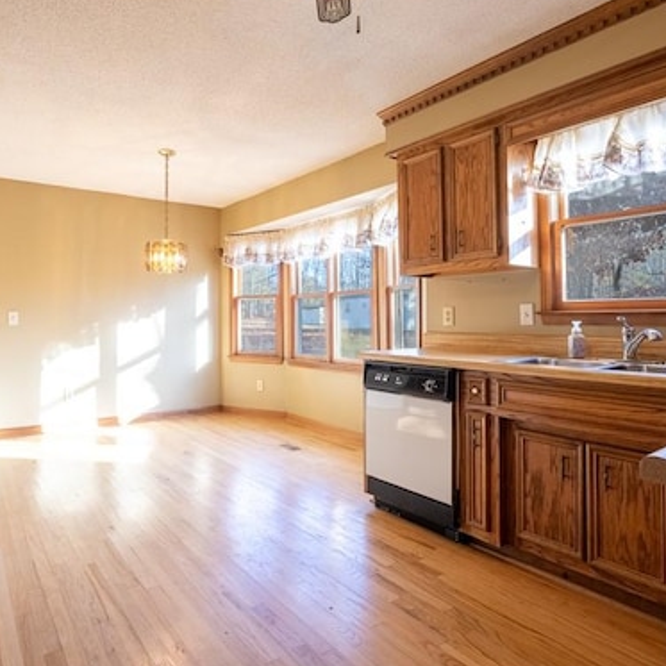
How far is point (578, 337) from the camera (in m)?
2.486
